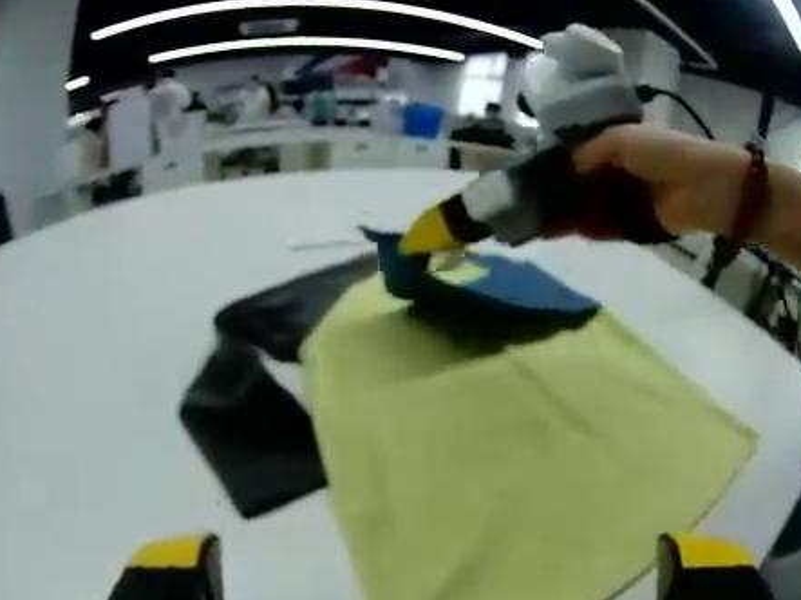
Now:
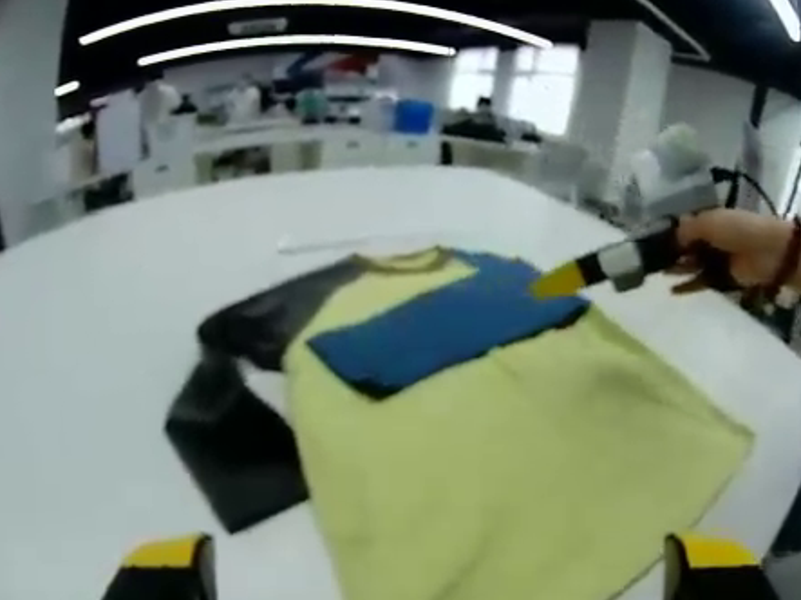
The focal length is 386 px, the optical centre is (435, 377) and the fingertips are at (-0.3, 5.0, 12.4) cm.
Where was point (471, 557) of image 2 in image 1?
[483, 547]
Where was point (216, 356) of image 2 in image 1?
[231, 344]
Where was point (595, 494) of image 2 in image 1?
[604, 488]
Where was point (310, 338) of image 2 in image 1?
[325, 331]
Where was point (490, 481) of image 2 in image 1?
[503, 473]
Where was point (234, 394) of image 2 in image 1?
[249, 381]
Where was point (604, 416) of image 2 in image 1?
[612, 415]
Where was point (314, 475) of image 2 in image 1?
[331, 463]
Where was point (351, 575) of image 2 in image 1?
[368, 562]
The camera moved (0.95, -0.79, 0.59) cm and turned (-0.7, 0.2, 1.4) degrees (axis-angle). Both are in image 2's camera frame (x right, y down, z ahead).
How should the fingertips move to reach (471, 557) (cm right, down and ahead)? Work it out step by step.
Same point in image 1: (483, 547)
Lens distortion: too large to triangulate
Estimated depth: about 18.8 cm
Right of the camera: about 1.9 cm
Down from the camera: about 9.6 cm
Offset = (right, down, depth) - fingertips = (1.9, 9.6, 18.8) - (-0.3, 5.0, 12.4) = (2.2, 4.6, 6.4) cm
Between the fingers? no
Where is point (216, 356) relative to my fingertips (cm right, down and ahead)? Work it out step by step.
Same point in image 1: (231, 344)
Lens distortion: too large to triangulate
Estimated depth: about 26.4 cm
Right of the camera: about -17.1 cm
Down from the camera: about -1.6 cm
Offset = (right, down, depth) - fingertips = (-17.1, -1.6, 26.4) - (-0.3, 5.0, 12.4) = (-16.8, -6.6, 14.0) cm
Between the fingers? no
